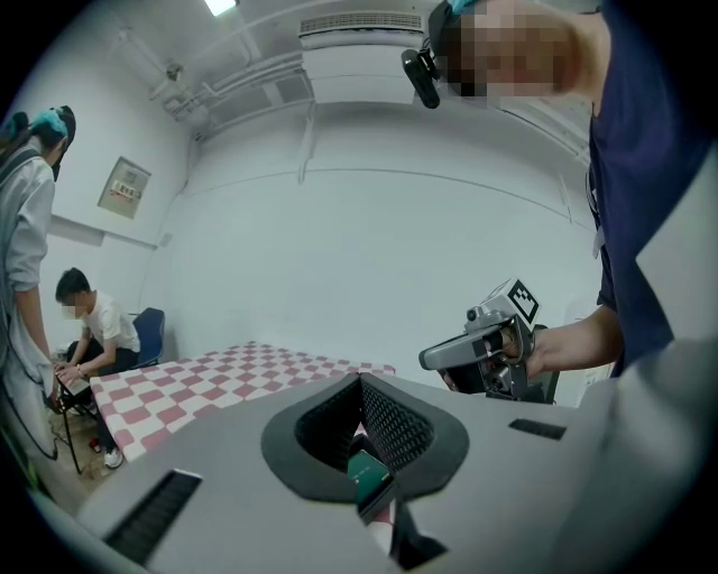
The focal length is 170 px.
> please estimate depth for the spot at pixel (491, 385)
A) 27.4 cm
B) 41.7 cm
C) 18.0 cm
C)
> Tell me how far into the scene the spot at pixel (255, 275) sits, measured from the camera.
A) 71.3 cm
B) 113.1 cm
B)
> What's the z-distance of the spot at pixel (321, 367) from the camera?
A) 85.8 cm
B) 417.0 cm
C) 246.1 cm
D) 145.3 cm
A)
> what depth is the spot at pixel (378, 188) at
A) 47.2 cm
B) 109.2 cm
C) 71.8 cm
B)
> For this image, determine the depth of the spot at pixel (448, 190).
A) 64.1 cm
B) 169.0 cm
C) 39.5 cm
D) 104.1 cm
D)
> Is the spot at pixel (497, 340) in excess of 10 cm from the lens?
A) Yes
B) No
A)
